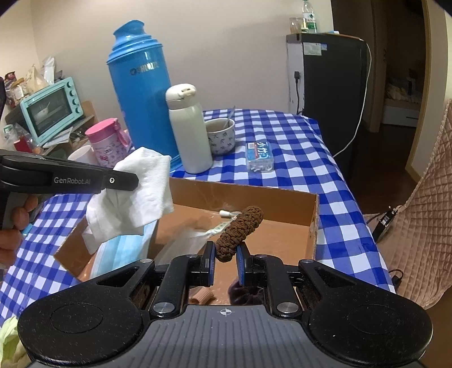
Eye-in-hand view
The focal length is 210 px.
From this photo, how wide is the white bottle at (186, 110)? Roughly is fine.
0.07 m
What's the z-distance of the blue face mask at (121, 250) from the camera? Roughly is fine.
0.30 m
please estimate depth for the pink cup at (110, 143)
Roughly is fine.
0.47 m
